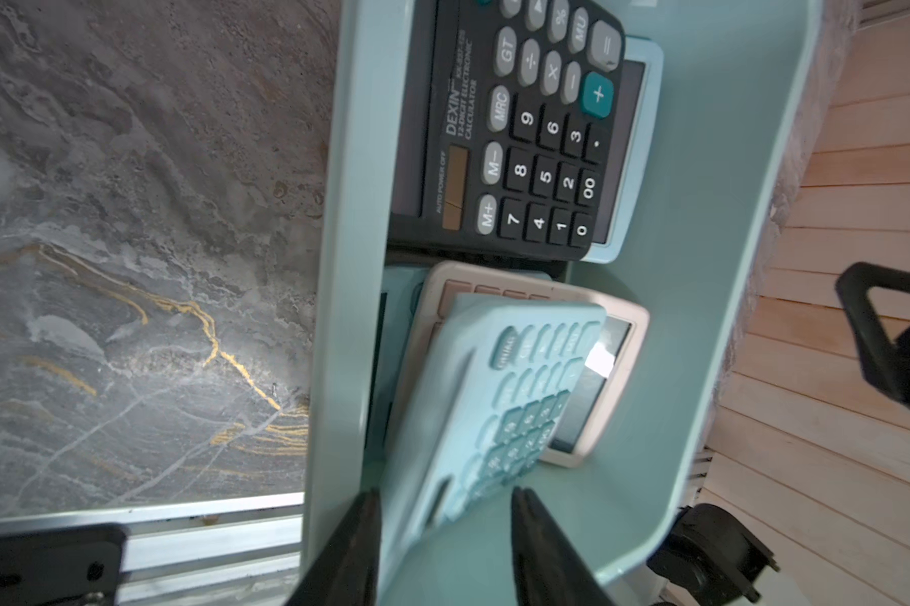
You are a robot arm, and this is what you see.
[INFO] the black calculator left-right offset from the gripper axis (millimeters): 28 to the right
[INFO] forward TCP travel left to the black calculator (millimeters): 110
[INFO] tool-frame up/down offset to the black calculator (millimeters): 87 up
